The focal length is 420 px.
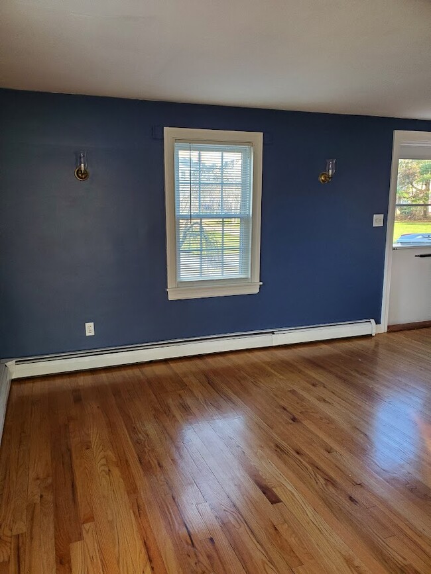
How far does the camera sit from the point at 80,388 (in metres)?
3.29

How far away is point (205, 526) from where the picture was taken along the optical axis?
187 cm

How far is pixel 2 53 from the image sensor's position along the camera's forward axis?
2.34 m

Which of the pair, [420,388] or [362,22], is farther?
[420,388]

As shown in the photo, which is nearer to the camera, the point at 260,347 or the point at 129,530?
the point at 129,530

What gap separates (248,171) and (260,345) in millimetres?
1688

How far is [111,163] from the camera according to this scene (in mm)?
3436

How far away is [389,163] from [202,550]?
13.2 feet

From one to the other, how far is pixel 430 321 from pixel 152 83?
4.12m

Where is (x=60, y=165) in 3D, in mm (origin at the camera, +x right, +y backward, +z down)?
(-1225, -3303, -962)

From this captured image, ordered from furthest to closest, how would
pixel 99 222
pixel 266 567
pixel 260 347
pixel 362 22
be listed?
1. pixel 260 347
2. pixel 99 222
3. pixel 362 22
4. pixel 266 567

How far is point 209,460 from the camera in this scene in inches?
92.9

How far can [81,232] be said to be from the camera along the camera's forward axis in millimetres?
3451

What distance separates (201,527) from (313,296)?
113 inches

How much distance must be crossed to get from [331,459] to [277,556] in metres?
0.77

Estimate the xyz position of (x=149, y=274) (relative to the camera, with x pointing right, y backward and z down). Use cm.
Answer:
(-58, -371, -11)

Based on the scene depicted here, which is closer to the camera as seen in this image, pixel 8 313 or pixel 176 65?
pixel 176 65

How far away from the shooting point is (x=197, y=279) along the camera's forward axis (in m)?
3.89

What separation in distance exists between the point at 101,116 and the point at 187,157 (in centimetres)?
77

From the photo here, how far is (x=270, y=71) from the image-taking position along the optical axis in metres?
2.68

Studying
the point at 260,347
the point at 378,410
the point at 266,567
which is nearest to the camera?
the point at 266,567

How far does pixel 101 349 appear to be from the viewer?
368cm

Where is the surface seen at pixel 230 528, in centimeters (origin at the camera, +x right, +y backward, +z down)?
(7, -186, 108)
